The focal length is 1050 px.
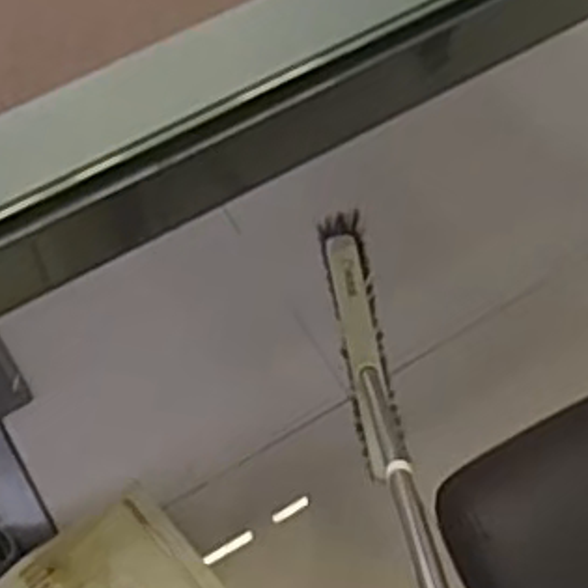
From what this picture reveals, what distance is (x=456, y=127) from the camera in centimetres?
153.9

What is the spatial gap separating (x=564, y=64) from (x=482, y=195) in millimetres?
219

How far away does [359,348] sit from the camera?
1.093 metres

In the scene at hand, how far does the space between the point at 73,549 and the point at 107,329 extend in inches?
16.72

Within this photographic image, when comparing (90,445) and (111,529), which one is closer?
(111,529)

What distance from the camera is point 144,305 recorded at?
4.882 feet

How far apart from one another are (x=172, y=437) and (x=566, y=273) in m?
0.611

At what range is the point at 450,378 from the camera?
1500 mm

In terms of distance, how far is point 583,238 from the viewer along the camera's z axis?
59.78 inches

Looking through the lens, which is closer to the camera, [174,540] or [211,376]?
[174,540]

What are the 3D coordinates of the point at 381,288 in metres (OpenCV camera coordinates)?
(0.128, -0.008, 1.536)

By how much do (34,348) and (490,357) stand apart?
0.640 metres

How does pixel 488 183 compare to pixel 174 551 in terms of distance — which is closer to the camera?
pixel 174 551

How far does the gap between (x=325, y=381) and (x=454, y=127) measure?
0.417 m

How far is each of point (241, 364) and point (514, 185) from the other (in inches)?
18.74

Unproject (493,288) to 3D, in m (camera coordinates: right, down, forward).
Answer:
(0.289, -0.009, 1.531)

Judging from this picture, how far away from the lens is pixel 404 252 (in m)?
1.540

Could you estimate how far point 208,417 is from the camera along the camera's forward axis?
1502 millimetres

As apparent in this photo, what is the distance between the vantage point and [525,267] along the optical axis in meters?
1.529

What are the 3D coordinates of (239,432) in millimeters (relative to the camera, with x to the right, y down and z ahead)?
(-78, 198, 1505)

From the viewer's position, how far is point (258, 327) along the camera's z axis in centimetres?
151.2
